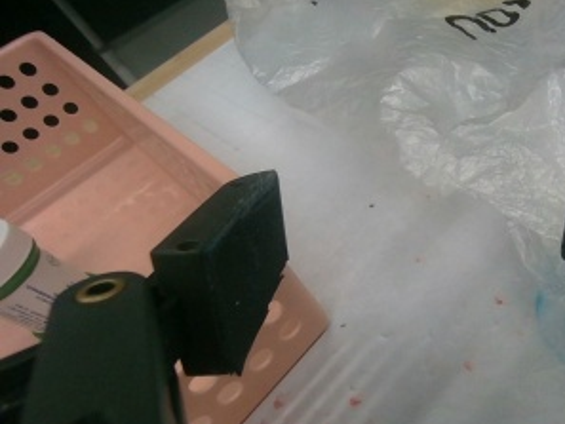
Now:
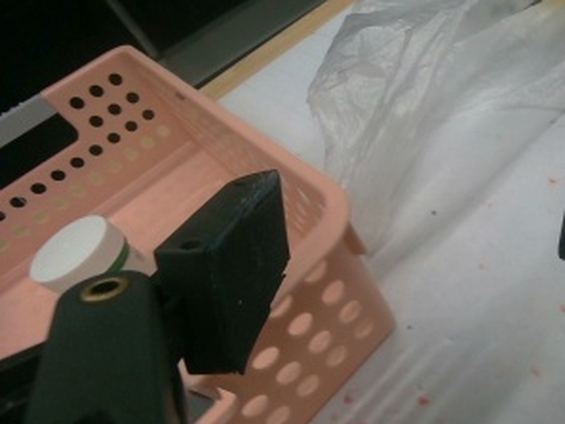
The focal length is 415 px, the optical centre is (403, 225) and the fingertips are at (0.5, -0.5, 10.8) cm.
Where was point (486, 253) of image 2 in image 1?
[422, 246]
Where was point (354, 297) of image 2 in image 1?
[281, 297]
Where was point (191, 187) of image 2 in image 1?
[125, 186]
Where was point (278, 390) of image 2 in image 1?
[195, 400]
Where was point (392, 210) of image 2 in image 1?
[328, 203]
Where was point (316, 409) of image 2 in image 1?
[244, 416]
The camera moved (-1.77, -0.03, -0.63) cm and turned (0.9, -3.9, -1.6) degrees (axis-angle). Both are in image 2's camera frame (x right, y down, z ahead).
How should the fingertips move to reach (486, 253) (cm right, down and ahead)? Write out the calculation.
Match in image 1: (422, 246)
Lens distortion: small
Corrected for the turn = (422, 246) rotated by (-0.9, 3.9, 1.6) degrees = (450, 254)
Disparity in x = 450 − 486 = -36 px
Pixels from centre = 450 − 403 = 47 px
Depth = (focal length × move right − pixels from centre × move ahead) / disparity = (415 × (-1.77) − 47 × (-0.63)) / (-36) = (-734.55 − (-29.61)) / (-36) = -704.94 / (-36) = 19.6 cm
Right of the camera = (x − centre x) × depth / focal length = (486 − 403) × 19.6 / 415 = 3.9 cm
Down from the camera = (y − centre y) × depth / focal length = (253 − 225) × 19.6 / 415 = 1.3 cm
Offset = (right, down, depth) − fingertips = (3.9, 1.3, 19.6) − (0.5, -0.5, 10.8) = (3.4, 1.8, 8.8) cm
Between the fingers? no
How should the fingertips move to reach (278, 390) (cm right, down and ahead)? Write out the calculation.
Match in image 1: (195, 400)
Lens distortion: small
Corrected for the turn = (195, 400) rotated by (-0.9, 3.9, 1.6) degrees = (223, 397)
Disparity in x = 223 − 278 = -55 px
Pixels from centre = 223 − 403 = -180 px
Depth = (focal length × move right − pixels from centre × move ahead) / disparity = (415 × (-1.77) − (-180) × (-0.63)) / (-55) = (-734.55 − 113.4) / (-55) = -847.95 / (-55) = 15.4 cm
Right of the camera = (x − centre x) × depth / focal length = (278 − 403) × 15.4 / 415 = -4.6 cm
Down from the camera = (y − centre y) × depth / focal length = (390 − 225) × 15.4 / 415 = 6.1 cm
Offset = (right, down, depth) − fingertips = (-4.6, 6.1, 15.4) − (0.5, -0.5, 10.8) = (-5.1, 6.6, 4.6) cm
Between the fingers? no
